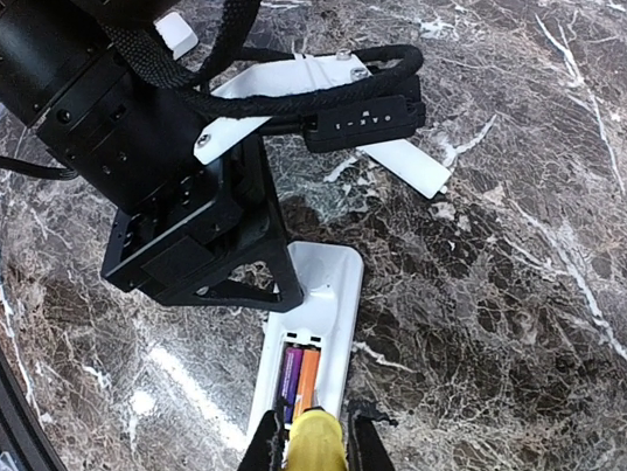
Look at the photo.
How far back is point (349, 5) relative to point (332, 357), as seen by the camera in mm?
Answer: About 100 mm
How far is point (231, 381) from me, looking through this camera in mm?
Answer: About 234 mm
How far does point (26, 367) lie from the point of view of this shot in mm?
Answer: About 269 mm
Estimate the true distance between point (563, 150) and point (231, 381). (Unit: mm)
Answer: About 266 mm
